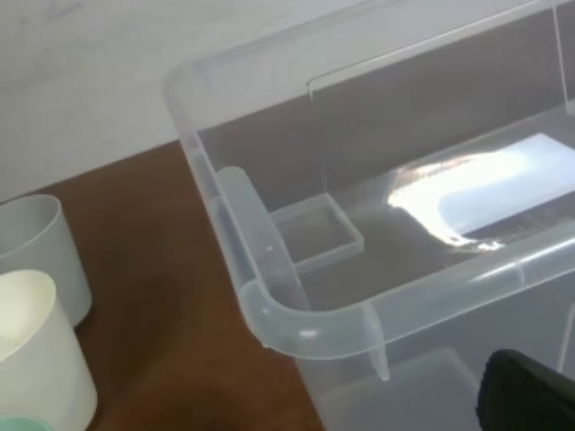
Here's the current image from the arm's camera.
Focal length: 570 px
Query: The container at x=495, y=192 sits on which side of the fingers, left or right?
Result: right
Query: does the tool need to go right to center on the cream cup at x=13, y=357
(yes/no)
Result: no
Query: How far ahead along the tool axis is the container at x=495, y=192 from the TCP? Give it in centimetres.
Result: 27.4 centimetres
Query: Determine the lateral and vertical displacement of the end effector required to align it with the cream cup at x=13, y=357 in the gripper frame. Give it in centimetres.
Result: left 9.5 centimetres; down 11.7 centimetres
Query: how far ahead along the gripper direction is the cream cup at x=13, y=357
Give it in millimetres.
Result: 130 millimetres
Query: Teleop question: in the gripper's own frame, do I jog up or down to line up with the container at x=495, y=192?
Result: down
